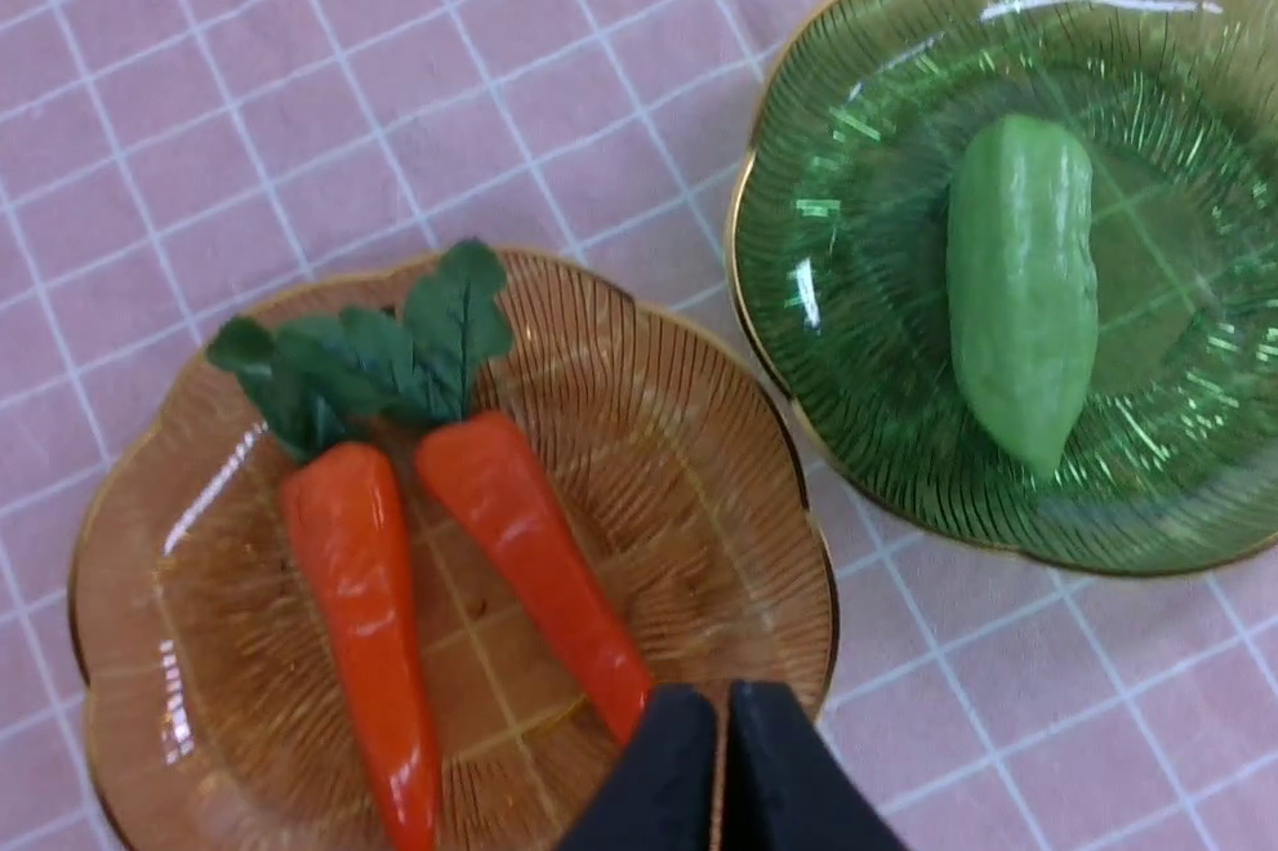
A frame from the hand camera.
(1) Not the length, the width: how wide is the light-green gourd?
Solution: Width-wise, the light-green gourd comes in at 4.8 centimetres.
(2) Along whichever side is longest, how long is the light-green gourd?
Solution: Along its longest axis, the light-green gourd measures 12.1 centimetres.
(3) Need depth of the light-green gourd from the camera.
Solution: In this image, the depth of the light-green gourd is roughly 38.7 centimetres.
